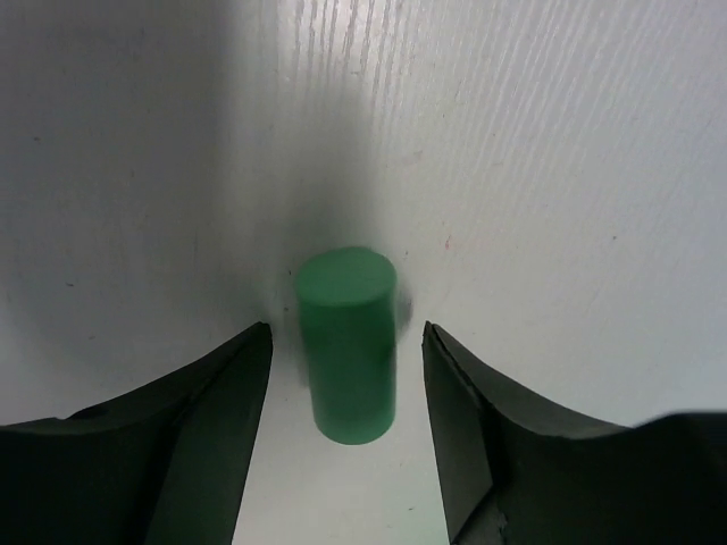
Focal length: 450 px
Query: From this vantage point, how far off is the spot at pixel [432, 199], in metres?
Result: 0.136m
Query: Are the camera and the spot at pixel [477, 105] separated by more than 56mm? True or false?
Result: true
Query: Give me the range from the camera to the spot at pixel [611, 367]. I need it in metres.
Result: 0.208m
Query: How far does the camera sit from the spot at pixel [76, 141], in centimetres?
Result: 10.5cm
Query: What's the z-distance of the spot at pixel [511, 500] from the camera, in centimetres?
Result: 6.2cm
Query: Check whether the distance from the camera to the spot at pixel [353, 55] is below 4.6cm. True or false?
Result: false
